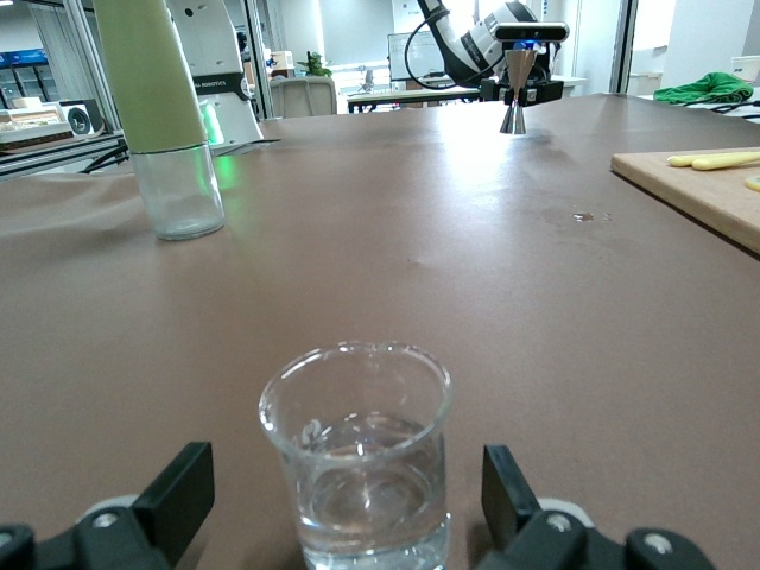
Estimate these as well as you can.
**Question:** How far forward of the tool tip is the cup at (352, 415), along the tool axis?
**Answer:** 3.1 cm from the fingertips.

